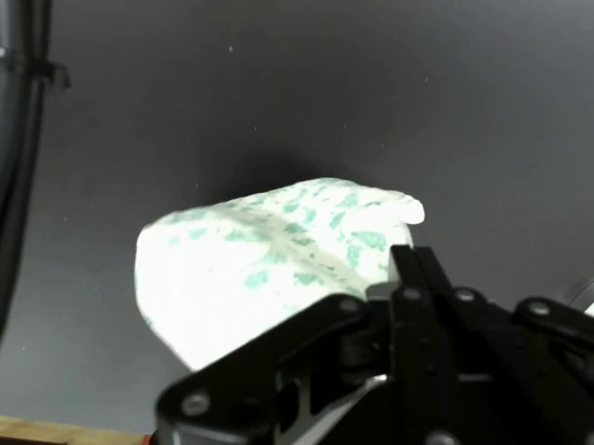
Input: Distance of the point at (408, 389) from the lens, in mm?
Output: Close to 82 millimeters.
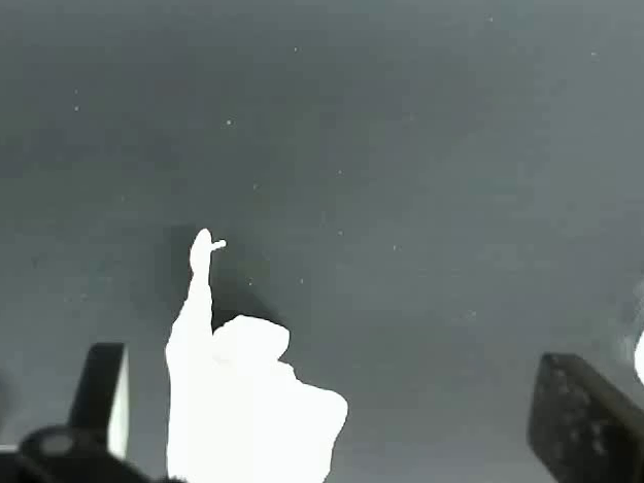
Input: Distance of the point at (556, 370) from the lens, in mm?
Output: Close to 161 millimeters.
